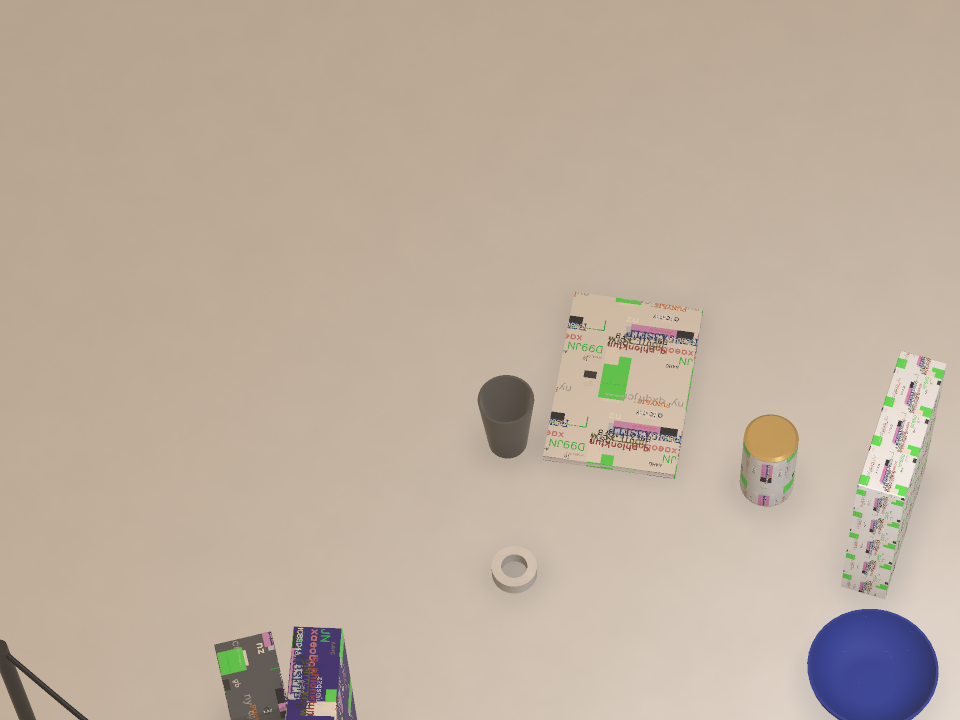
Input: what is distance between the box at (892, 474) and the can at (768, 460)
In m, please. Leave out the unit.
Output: 0.22
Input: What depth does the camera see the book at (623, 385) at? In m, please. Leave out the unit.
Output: 3.79
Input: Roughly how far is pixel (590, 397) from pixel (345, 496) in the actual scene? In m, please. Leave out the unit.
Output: 0.33
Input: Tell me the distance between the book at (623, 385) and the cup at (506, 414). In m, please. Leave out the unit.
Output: 0.16
